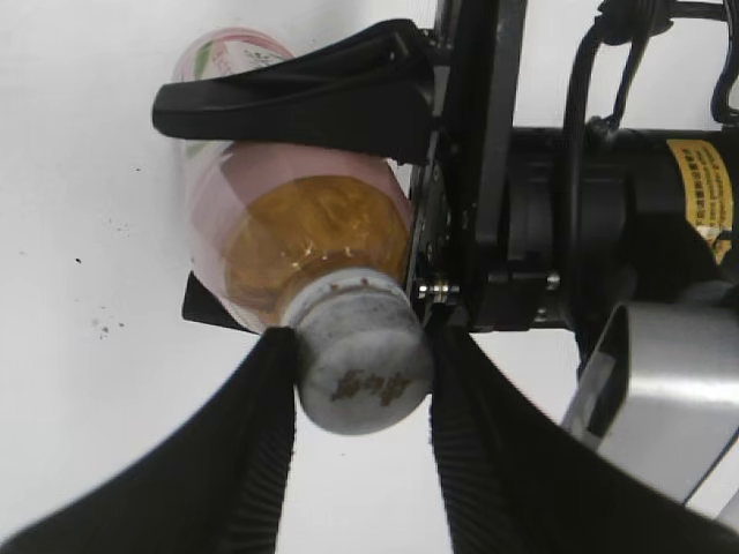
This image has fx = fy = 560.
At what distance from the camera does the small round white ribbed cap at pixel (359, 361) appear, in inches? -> 4.2 in
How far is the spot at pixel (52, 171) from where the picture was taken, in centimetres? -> 29.2 cm
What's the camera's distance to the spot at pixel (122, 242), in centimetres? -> 31.9 cm
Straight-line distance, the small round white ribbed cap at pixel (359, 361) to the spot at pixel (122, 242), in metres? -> 0.254 m
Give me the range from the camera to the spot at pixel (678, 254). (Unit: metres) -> 0.139 m
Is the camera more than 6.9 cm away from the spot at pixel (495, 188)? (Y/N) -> Y
